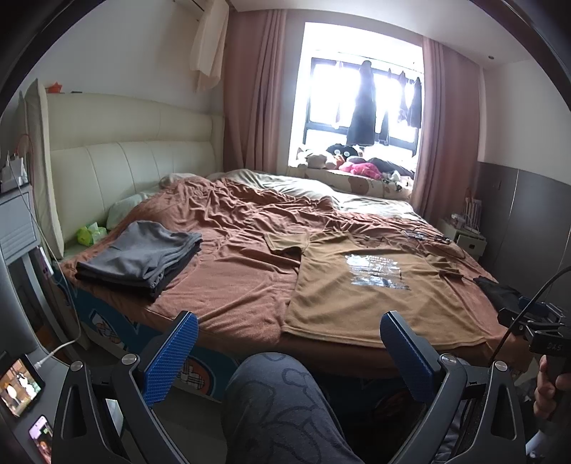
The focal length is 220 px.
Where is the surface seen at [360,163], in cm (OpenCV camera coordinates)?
(73.1, -82.8, 197.0)

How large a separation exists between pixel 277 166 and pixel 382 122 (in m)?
1.34

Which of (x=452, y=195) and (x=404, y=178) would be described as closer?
(x=452, y=195)

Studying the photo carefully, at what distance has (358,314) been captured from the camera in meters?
0.46

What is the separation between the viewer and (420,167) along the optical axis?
5.157 feet

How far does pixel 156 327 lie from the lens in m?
0.36

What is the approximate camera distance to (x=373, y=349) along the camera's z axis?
1.196 ft

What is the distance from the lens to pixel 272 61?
1361 mm

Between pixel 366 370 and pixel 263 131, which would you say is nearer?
pixel 366 370

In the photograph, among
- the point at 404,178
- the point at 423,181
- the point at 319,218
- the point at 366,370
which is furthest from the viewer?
the point at 404,178

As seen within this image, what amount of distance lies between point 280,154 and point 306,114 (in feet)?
3.88

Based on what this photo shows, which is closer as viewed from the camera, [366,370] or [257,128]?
[366,370]

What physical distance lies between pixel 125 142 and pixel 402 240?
1.41m

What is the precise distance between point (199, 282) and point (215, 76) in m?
1.60

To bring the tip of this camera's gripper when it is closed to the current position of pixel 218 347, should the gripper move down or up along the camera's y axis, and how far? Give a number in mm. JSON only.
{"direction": "down", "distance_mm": 151}

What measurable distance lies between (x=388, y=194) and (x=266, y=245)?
1568 mm

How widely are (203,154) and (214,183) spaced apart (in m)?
0.65

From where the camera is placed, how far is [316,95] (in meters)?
2.29

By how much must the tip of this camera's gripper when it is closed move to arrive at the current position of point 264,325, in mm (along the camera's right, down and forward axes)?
(-42, 118, 282)

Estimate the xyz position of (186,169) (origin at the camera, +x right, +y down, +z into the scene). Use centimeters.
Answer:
(-68.3, -53.6, 132.8)

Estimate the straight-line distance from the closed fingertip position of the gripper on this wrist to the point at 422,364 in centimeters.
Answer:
8.5

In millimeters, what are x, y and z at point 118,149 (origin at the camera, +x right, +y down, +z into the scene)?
(-769, -451, 708)

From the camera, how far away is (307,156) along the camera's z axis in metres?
1.80

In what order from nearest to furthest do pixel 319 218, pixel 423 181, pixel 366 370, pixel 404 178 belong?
pixel 366 370 → pixel 319 218 → pixel 423 181 → pixel 404 178

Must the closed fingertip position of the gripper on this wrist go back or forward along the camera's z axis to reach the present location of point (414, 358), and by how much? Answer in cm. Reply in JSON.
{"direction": "back", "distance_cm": 5.8}

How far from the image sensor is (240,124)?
1.65 meters

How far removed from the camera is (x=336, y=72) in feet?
6.04
